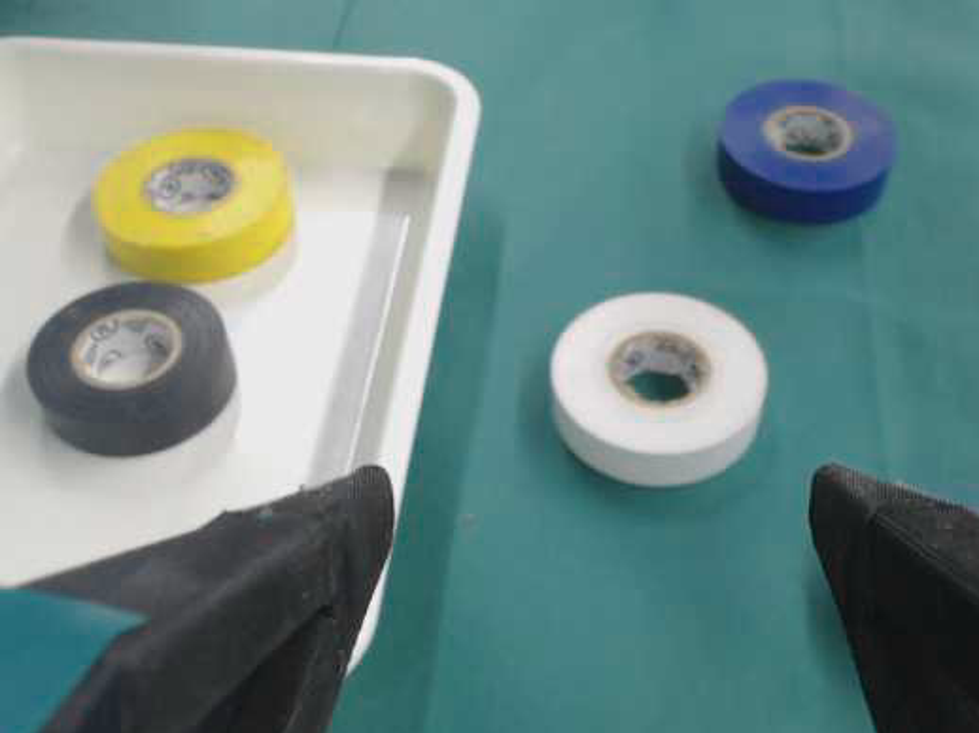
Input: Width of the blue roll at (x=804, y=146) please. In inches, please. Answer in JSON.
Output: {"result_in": 2.9}
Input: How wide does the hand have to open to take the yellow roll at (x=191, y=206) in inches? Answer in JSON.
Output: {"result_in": 2.8}
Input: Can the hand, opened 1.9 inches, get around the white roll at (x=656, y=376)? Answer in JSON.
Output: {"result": false}
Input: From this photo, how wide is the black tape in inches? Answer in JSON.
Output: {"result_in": 2.5}
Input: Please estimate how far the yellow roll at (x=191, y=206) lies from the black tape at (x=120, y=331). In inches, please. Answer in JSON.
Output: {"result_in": 2.7}
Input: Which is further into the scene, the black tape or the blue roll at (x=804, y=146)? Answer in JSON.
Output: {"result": "blue roll"}
